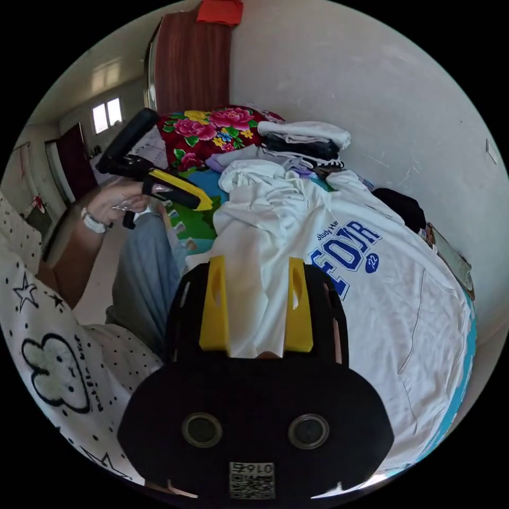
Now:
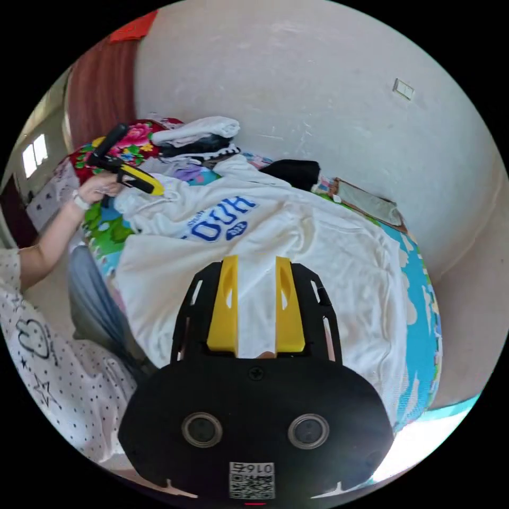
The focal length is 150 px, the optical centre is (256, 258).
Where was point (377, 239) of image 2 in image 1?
[461, 304]
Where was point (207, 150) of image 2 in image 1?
[321, 156]
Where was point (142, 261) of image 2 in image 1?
[265, 266]
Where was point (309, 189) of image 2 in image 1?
[418, 232]
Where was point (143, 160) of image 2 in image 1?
[242, 146]
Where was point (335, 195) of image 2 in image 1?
[433, 245]
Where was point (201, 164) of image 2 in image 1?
[313, 168]
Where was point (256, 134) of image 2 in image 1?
[363, 154]
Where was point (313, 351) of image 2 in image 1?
on the gripper
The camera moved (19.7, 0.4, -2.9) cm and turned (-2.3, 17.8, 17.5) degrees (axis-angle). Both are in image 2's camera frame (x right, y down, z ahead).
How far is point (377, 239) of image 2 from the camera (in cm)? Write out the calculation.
Match in image 1: (461, 304)
Lens distortion: too large to triangulate
Depth: about 37.9 cm
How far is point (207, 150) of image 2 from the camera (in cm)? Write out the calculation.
Match in image 1: (321, 156)
Lens distortion: too large to triangulate
Depth: about 59.3 cm
